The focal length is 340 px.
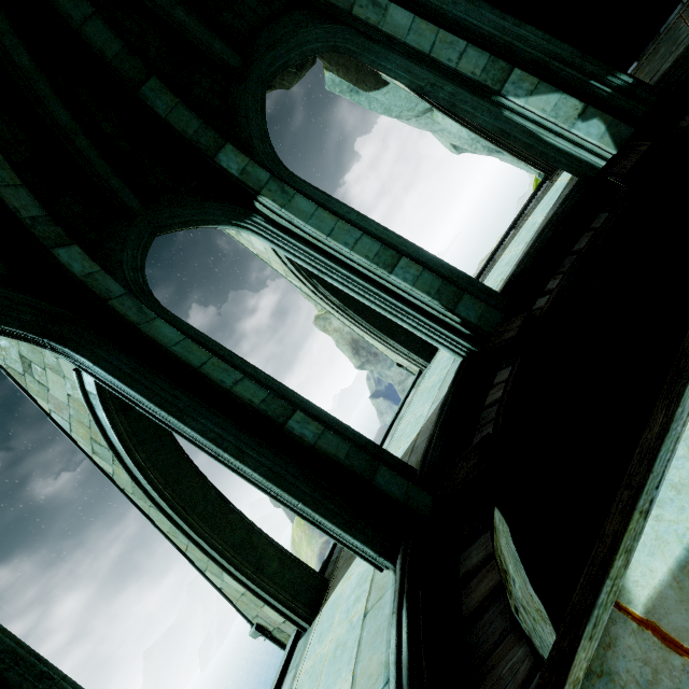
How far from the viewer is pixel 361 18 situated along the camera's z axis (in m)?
5.36

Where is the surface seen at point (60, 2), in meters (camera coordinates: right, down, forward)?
(-3.62, -4.36, 4.39)

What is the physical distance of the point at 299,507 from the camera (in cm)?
392

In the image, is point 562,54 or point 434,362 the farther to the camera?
point 434,362

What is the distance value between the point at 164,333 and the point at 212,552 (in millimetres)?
3748

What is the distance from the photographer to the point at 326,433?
4.16 m

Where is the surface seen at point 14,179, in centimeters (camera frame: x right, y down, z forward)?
(-395, -198, 412)

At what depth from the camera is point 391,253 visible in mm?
5797

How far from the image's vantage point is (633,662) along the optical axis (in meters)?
1.36

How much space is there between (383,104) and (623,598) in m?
10.8

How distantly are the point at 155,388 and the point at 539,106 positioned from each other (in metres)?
6.62

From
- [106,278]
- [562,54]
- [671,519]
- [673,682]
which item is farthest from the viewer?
[562,54]

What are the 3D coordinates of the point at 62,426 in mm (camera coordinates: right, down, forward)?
(-4526, 1324, 5539)

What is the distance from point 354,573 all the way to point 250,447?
2.68 m

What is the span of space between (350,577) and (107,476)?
4.28 m

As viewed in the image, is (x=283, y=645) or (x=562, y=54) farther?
(x=283, y=645)

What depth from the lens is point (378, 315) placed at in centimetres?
916

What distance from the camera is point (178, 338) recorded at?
169 inches

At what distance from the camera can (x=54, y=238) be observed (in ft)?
13.7

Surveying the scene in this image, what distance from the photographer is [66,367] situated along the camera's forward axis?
183 inches

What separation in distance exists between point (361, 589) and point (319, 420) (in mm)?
2177

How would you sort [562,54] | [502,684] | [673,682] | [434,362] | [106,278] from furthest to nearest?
[434,362] → [562,54] → [106,278] → [502,684] → [673,682]

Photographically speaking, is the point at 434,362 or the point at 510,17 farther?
the point at 434,362
